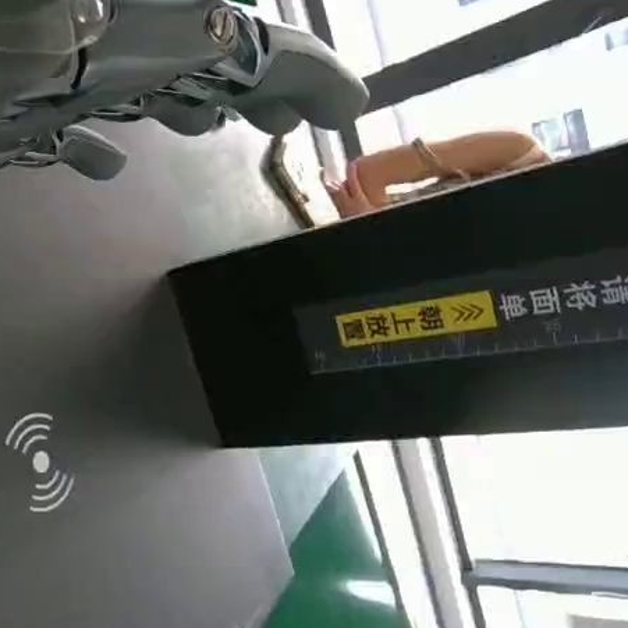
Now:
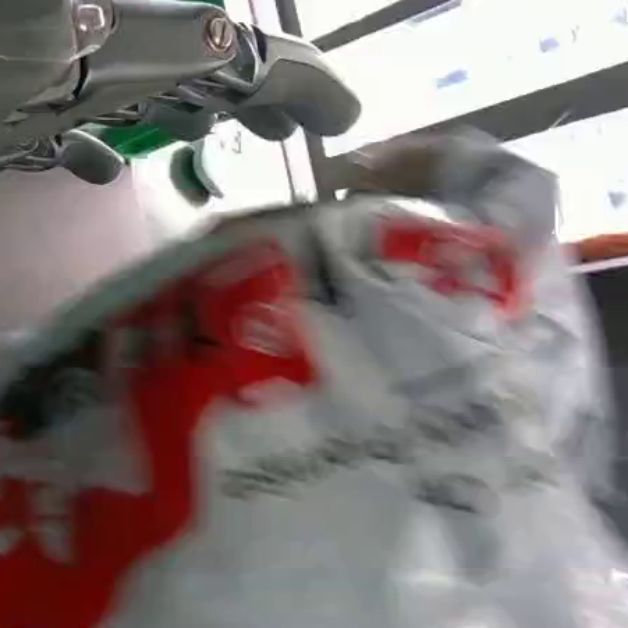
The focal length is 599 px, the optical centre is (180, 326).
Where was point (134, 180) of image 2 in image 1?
hidden
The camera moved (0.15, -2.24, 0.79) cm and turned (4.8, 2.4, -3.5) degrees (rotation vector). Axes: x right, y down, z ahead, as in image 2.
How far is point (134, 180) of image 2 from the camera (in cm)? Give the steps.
In image 1: hidden, so can't triangulate
Estimated depth ≈ 49.8 cm
